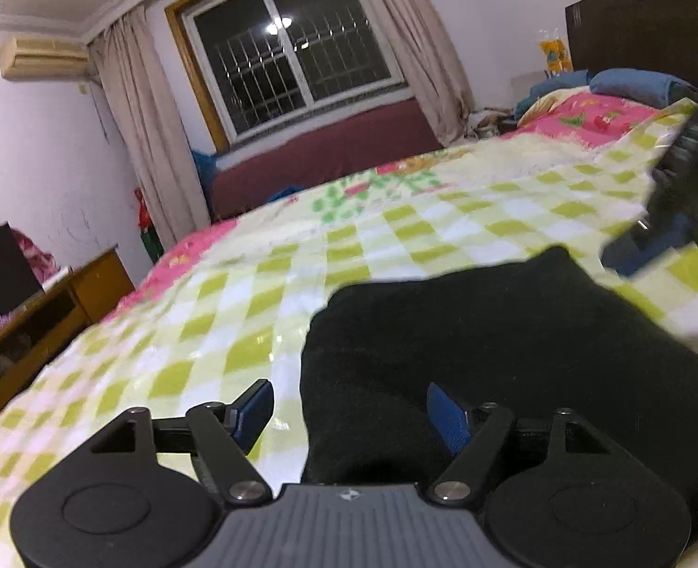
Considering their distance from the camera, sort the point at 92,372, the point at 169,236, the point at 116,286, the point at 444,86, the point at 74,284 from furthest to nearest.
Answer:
the point at 169,236 > the point at 444,86 > the point at 116,286 > the point at 74,284 > the point at 92,372

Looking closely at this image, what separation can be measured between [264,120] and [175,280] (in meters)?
1.938

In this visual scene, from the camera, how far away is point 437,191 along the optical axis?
2.233 feet

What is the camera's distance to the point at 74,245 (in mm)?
1553

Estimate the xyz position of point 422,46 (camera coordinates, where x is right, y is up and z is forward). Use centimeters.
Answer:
(45.5, 149.6, 178.4)

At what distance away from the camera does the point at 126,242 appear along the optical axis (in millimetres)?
2029

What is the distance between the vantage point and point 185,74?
1999mm

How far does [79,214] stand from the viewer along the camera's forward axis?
5.337ft

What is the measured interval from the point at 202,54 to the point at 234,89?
0.424 metres

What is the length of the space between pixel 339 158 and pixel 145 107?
1464 millimetres

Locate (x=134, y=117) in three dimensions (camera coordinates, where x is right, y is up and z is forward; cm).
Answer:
(-151.3, 121.0, 193.3)

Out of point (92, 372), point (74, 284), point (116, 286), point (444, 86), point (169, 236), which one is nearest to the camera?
point (92, 372)

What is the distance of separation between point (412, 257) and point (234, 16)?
8.898 feet

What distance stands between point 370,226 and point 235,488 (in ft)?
1.862

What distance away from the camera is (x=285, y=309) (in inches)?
15.08

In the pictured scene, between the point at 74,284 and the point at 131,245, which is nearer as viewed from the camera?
the point at 74,284

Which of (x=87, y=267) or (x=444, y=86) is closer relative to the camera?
(x=87, y=267)

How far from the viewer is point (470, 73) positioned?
6.374ft

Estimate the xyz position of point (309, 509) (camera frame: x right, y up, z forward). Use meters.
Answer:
(-0.007, -0.040, 0.053)

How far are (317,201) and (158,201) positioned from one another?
1.670 metres

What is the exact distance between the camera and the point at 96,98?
1.843 meters

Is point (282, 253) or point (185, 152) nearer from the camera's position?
point (282, 253)

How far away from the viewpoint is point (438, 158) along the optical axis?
103.9 centimetres
